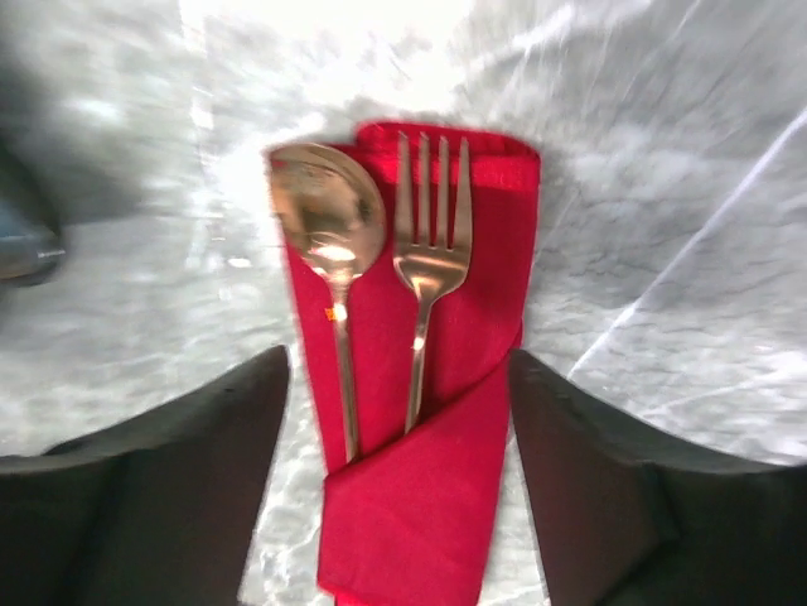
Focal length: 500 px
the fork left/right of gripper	right
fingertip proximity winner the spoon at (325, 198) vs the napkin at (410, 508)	the spoon
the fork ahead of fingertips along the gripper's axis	3.5 cm
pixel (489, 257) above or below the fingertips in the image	above
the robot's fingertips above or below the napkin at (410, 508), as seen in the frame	above
